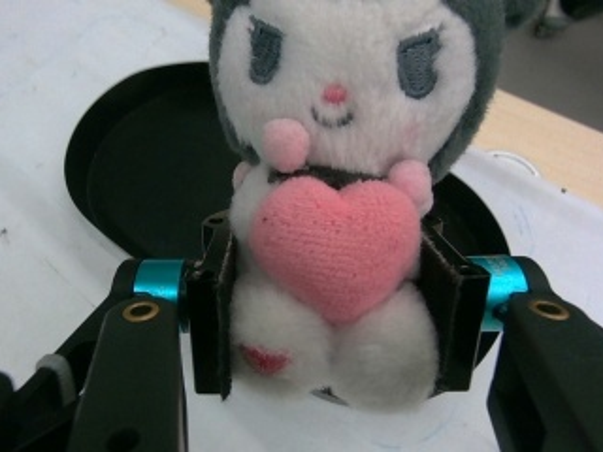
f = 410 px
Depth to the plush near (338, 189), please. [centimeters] The image puts the plush near (338, 189) at a depth of 8.0 cm.
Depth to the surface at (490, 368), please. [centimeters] The image puts the surface at (490, 368) at a depth of 23.1 cm.
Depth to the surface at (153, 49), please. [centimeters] The image puts the surface at (153, 49) at a depth of 35.6 cm.
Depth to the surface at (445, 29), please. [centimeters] The image puts the surface at (445, 29) at a depth of 7.1 cm.
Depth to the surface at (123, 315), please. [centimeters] The image puts the surface at (123, 315) at a depth of 6.5 cm.
